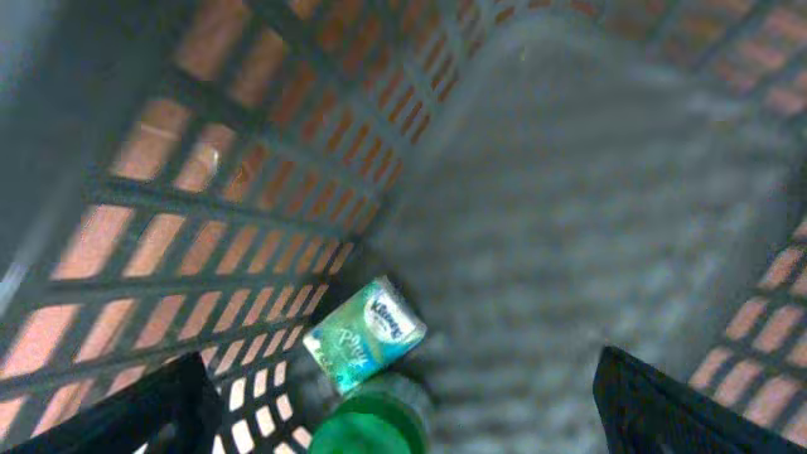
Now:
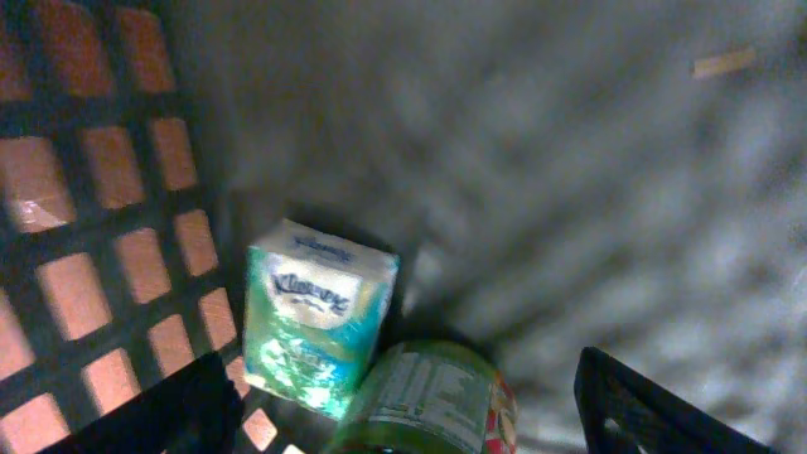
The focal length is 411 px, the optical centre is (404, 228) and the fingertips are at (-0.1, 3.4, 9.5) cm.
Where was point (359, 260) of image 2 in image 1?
[414, 319]
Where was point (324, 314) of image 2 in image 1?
[385, 333]
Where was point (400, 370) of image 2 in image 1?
[399, 383]
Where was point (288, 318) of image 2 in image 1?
[365, 323]
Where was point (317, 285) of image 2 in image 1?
[392, 318]
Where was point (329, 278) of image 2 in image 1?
[400, 318]
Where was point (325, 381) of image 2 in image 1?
[354, 366]
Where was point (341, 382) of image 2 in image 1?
[361, 371]
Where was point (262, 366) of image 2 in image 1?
[326, 339]
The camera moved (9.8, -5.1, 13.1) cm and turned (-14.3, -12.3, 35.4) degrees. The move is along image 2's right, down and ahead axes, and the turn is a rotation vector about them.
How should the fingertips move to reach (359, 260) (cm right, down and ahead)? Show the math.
Match in image 1: (414, 319)
Lens distortion: small
With the camera's turn undone = (414, 319) rotated by (14.3, 12.3, -35.4) degrees = (519, 172)
Parallax in x = 519 − 359 = 160 px
Pixels from centre = 519 − 404 = 115 px
Depth = (focal length × move right − pixels from centre × move ahead) / parallax = (411 × 9.8 − 115 × 13.1) / 160 = (4027.8 − 1506.5) / 160 = 2521.3 / 160 = 15.8 cm
Right of the camera = (x − centre x) × depth / focal length = (359 − 404) × 15.8 / 411 = -1.7 cm
Down from the camera = (y − centre y) × depth / focal length = (260 − 228) × 15.8 / 411 = 1.2 cm
Offset = (right, down, depth) − fingertips = (-1.7, 1.2, 15.8) − (-0.1, 3.4, 9.5) = (-1.6, -2.2, 6.3) cm
Would the fingertips close on that exact spot? no
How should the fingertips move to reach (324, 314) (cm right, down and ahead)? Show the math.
Match in image 1: (385, 333)
Lens distortion: small
With the camera's turn undone = (385, 333) rotated by (14.3, 12.3, -35.4) degrees = (502, 200)
Parallax in x = 502 − 324 = 178 px
Pixels from centre = 502 − 404 = 98 px
Depth = (focal length × move right − pixels from centre × move ahead) / parallax = (411 × 9.8 − 98 × 13.1) / 178 = (4027.8 − 1283.8) / 178 = 2744 / 178 = 15.4 cm
Right of the camera = (x − centre x) × depth / focal length = (324 − 404) × 15.4 / 411 = -3.0 cm
Down from the camera = (y − centre y) × depth / focal length = (314 − 228) × 15.4 / 411 = 3.2 cm
Offset = (right, down, depth) − fingertips = (-3.0, 3.2, 15.4) − (-0.1, 3.4, 9.5) = (-2.9, -0.2, 5.9) cm
Would the fingertips close on that exact spot? no
